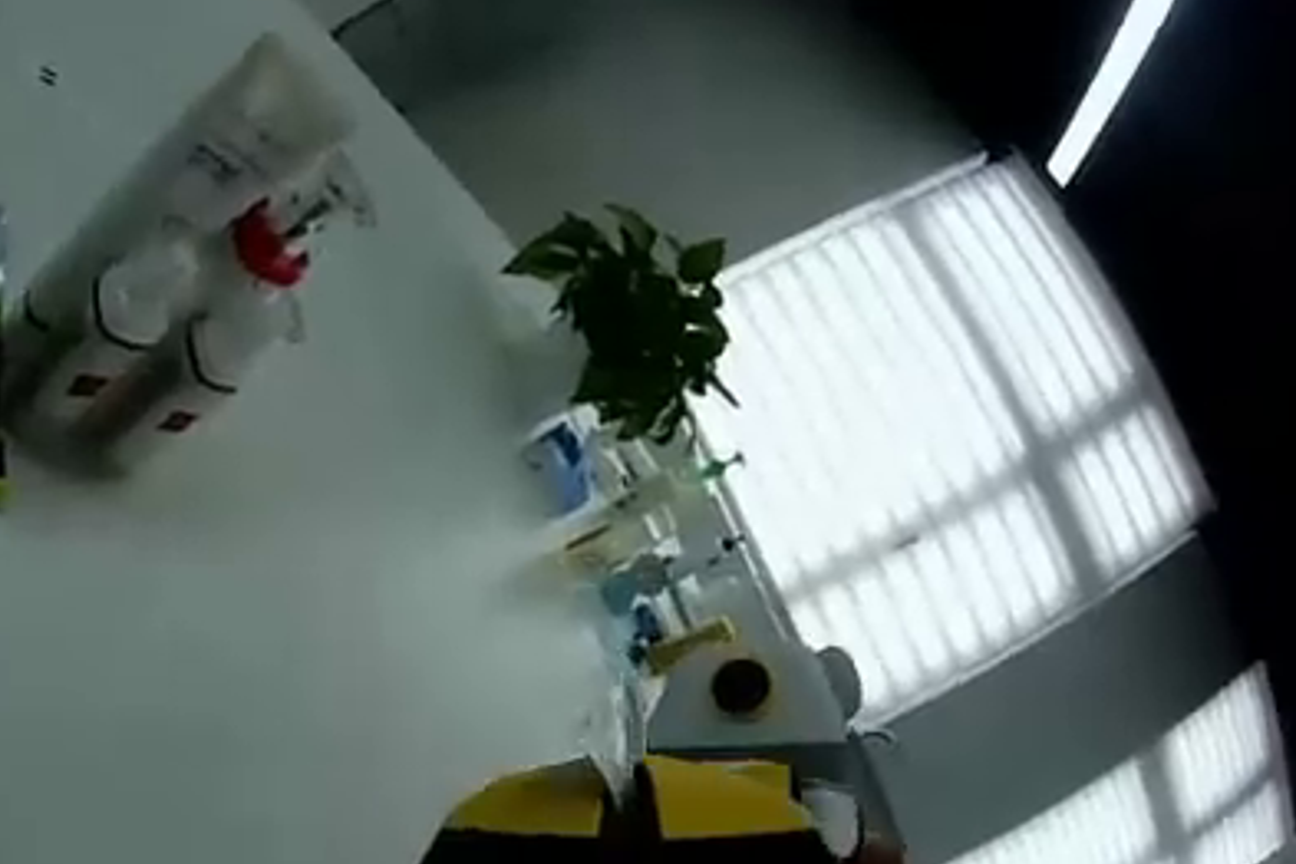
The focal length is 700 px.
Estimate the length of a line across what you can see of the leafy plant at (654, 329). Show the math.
True size ≈ 31.1 cm
Opposite edges: (596, 222), (688, 393)
Size in pixels = √((688 − 596)² + (393 − 222)²) = 194 px
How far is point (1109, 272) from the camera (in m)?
2.212
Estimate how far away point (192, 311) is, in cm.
23.4
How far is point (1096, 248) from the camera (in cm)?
223.7
